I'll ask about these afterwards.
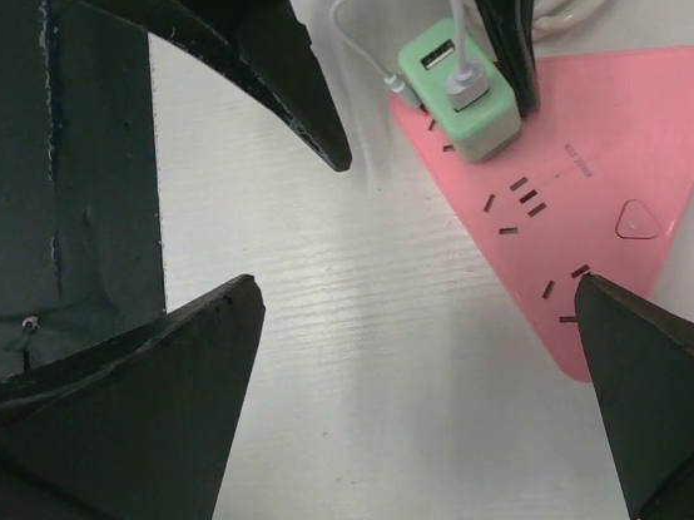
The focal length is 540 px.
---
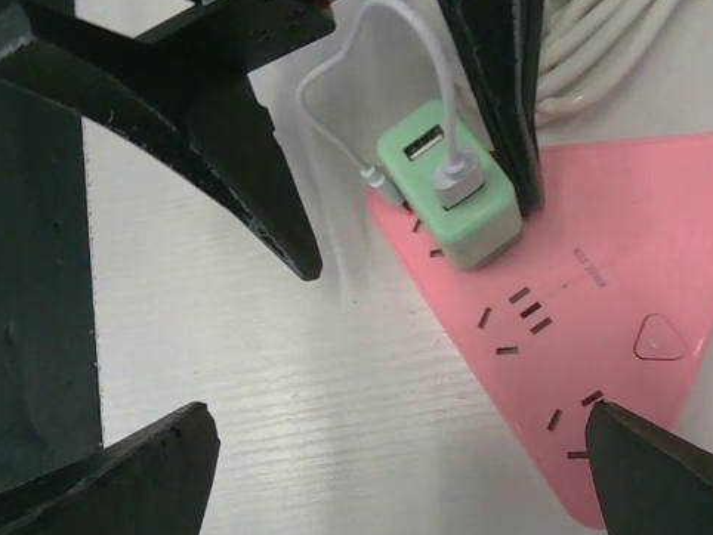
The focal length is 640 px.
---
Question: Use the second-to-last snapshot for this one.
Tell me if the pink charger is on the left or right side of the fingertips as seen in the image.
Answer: right

